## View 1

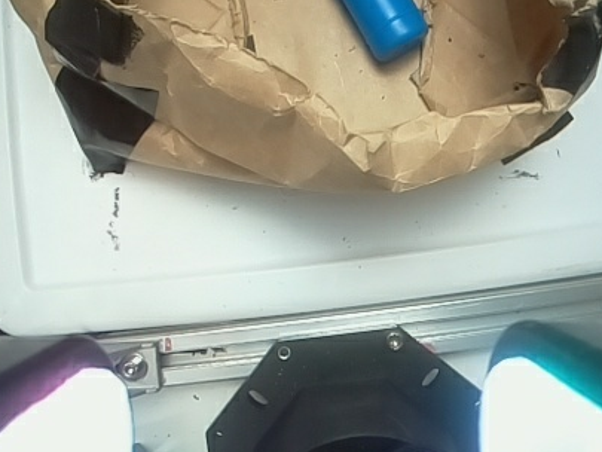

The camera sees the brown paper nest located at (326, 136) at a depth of 181 millimeters.
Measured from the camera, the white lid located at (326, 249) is 287 millimeters away.
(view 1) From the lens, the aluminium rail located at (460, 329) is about 288 millimeters away.
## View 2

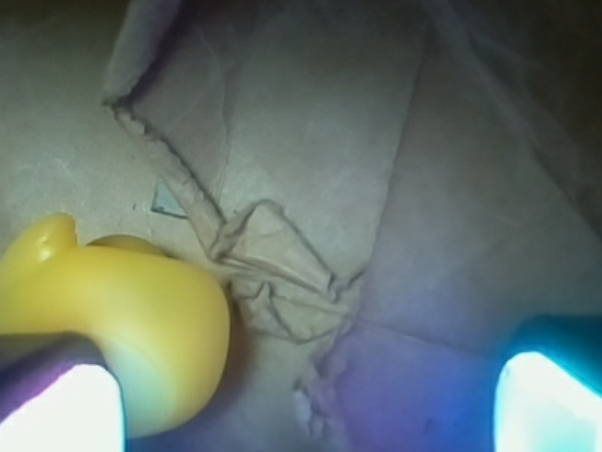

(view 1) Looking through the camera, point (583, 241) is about 289 millimeters away.
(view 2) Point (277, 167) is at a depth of 83 millimeters.
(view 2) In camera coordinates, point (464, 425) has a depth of 75 millimeters.
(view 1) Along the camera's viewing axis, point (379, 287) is 287 millimeters out.
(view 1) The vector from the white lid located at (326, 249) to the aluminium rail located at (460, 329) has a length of 90 millimeters.
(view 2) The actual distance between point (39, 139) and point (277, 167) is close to 44 millimeters.
